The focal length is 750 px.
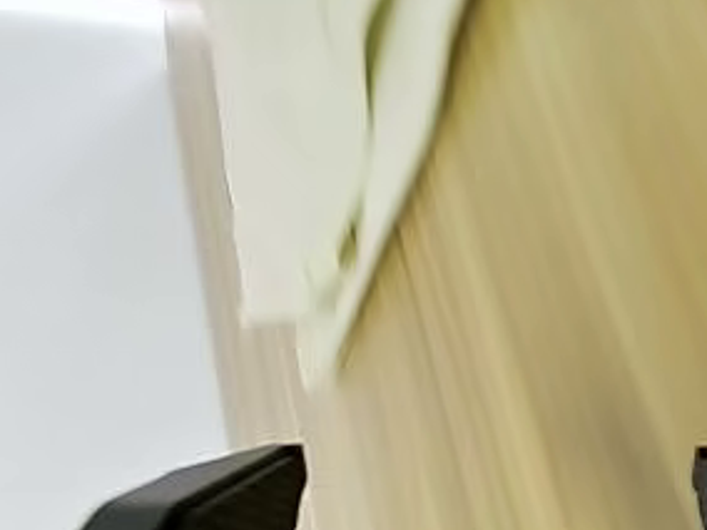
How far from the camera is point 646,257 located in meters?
0.114

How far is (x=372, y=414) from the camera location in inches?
9.48

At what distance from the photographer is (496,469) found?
164mm

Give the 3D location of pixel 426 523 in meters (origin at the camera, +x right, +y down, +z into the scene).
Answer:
(0.020, 0.072, 0.203)

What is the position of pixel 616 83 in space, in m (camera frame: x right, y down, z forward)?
(0.042, -0.029, 0.121)

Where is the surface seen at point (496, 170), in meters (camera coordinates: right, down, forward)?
(0.030, -0.020, 0.161)

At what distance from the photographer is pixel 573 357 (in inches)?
5.30

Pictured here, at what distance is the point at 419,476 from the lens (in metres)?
0.207

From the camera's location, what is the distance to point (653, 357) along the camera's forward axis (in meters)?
0.112

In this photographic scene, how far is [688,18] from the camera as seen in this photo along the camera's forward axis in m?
0.106

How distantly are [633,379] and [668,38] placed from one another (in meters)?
0.052

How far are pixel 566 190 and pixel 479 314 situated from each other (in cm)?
4.5

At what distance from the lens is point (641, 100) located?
4.55 inches

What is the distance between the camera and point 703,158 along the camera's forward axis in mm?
103
